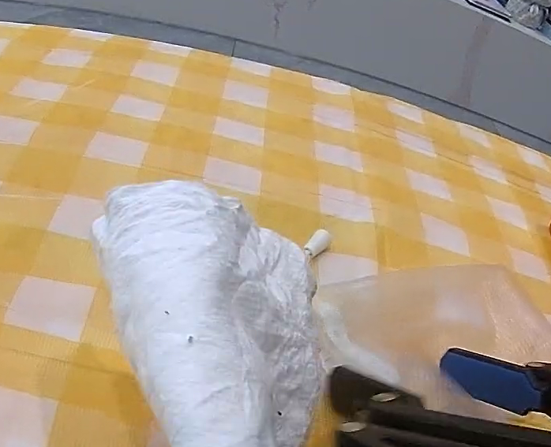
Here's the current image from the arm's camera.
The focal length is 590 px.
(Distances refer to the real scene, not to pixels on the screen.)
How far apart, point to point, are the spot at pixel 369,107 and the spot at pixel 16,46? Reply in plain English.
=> Just about 0.260 meters.
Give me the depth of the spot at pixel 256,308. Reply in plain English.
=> Close to 0.145 meters.
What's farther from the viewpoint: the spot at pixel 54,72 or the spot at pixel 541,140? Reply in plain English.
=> It's the spot at pixel 541,140.
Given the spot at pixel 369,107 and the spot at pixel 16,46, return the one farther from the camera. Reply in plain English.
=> The spot at pixel 369,107 is farther.
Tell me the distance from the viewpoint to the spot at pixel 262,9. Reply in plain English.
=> It's about 1.507 meters away.
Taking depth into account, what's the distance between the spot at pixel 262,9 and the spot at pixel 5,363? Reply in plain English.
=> About 1.457 meters apart.
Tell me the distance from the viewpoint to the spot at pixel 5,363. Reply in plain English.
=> The spot at pixel 5,363 sits about 0.191 meters away.
